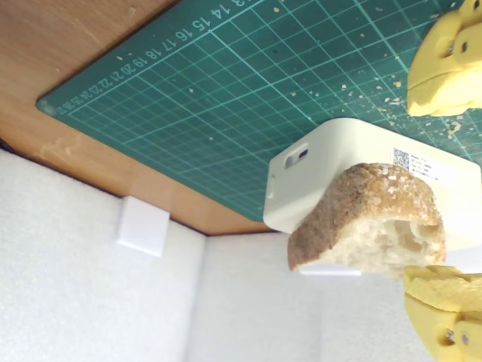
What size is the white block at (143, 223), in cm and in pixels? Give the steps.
Actual size ~ 6.6 cm
Edges: (138, 250), (147, 203)
Size in pixels = sqrt((147 - 138)**2 + (250 - 203)**2) = 48 px
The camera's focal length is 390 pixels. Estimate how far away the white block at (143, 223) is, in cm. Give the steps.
Depth = focal length * actual size / size in pixels = 390 * 6.6 / 48 = 53.6 cm
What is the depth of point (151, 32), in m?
0.242
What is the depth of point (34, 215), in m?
0.463
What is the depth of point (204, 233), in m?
0.638
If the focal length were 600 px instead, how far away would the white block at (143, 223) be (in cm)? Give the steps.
Depth = focal length * actual size / size in pixels = 600 * 6.6 / 48 = 82.5 cm
